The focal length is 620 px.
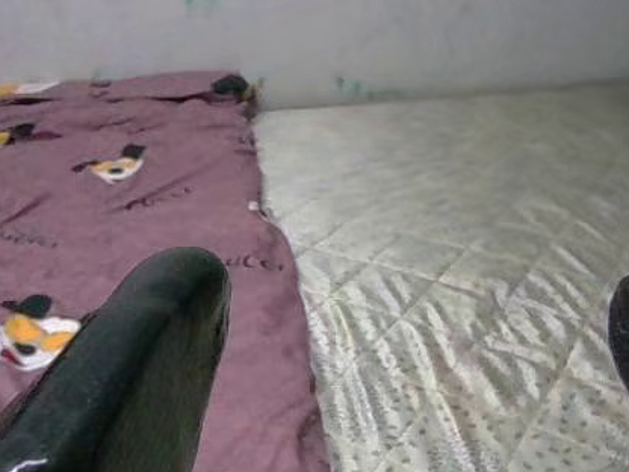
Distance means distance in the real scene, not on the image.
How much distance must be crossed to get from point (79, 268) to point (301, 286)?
28.3 centimetres

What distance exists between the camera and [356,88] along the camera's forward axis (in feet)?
4.787

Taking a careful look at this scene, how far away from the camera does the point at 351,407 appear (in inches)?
22.91

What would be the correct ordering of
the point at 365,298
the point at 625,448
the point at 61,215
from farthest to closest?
the point at 61,215
the point at 365,298
the point at 625,448

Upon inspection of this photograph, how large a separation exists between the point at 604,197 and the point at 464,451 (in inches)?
23.65

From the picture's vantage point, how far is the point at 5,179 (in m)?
1.049

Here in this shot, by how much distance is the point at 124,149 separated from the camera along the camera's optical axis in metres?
1.131

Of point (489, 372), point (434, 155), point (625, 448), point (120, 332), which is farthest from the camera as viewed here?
point (434, 155)

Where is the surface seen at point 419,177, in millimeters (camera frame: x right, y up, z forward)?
(185, 102, 1056)

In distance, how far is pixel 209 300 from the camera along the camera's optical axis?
0.305ft

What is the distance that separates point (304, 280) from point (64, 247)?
334 mm

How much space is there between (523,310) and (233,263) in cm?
36.2

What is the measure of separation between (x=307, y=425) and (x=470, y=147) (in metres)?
0.788

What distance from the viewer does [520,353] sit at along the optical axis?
0.631 m

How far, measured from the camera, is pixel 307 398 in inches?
22.12

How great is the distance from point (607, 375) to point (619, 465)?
116mm

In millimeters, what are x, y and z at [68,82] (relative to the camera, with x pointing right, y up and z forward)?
(-511, 322, 1342)

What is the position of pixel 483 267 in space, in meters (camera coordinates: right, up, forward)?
(0.223, -0.041, 0.786)

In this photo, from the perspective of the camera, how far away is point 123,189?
998mm

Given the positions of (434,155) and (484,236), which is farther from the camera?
(434,155)

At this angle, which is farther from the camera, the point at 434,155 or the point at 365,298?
the point at 434,155

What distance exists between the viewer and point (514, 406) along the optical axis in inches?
22.27
